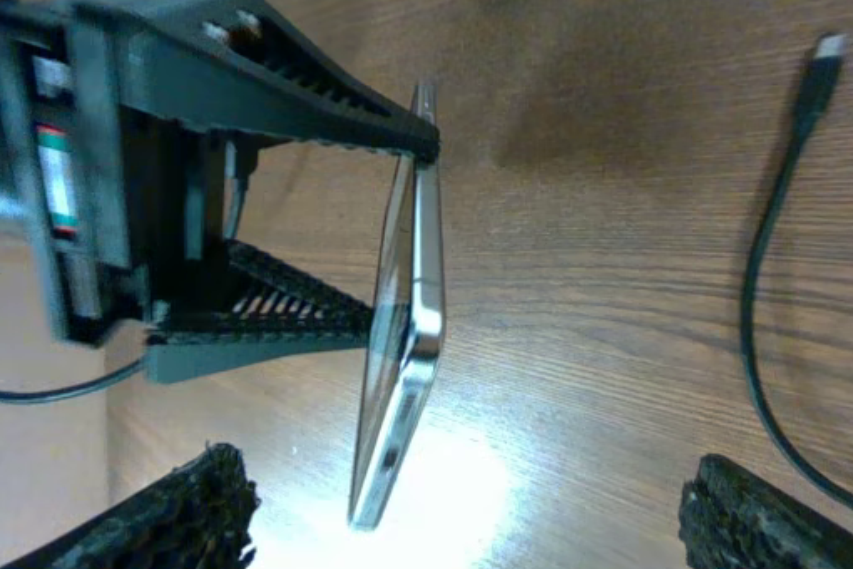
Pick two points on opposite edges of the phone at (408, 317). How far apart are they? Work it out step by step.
Physical span ≈ 9.3 cm
Edges: (383, 511), (429, 164)
Apparent span = sqrt((429 - 383)^2 + (511 - 164)^2) = 350 px
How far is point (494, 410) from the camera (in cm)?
27.9
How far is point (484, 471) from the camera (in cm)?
28.5
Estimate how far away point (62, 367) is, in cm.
69.4
